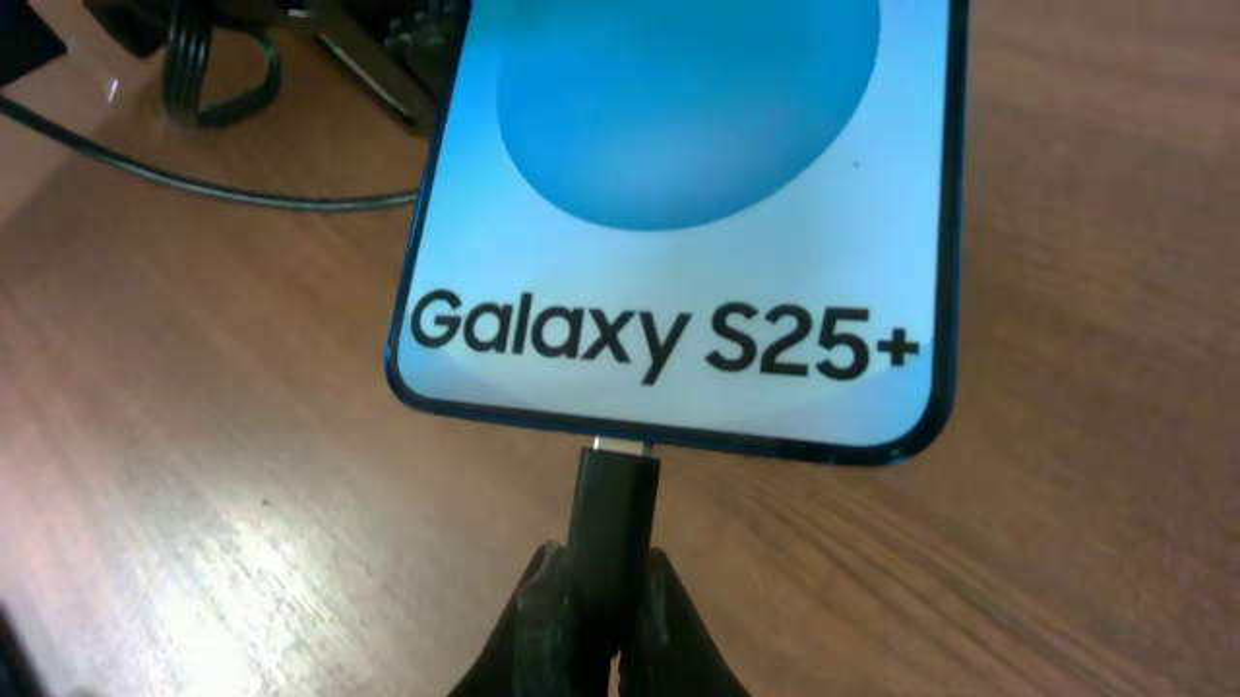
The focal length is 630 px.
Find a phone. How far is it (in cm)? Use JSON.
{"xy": [677, 213], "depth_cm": 8.4}
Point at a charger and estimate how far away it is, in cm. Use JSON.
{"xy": [620, 508], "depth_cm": 8.4}
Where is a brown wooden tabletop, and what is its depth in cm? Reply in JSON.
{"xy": [194, 483], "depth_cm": 40.4}
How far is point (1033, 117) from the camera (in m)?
0.338
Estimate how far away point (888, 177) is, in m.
0.077
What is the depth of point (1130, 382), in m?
0.271
